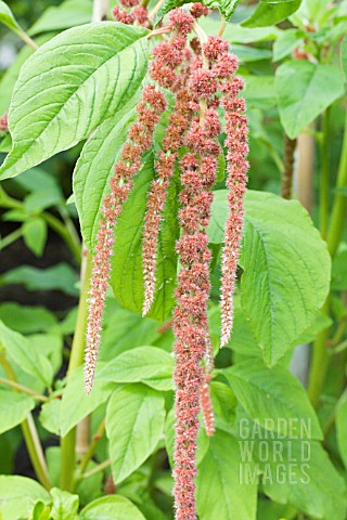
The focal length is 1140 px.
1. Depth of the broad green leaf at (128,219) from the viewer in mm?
819 mm
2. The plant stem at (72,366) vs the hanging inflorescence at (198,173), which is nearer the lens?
the hanging inflorescence
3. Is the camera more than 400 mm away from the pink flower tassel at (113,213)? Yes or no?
yes
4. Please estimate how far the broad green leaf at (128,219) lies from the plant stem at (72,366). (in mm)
260 mm
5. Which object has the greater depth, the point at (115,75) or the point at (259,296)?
the point at (259,296)
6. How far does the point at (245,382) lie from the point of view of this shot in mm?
1013 mm
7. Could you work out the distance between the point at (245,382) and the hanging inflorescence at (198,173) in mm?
310 mm
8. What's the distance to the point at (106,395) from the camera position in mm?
979 mm
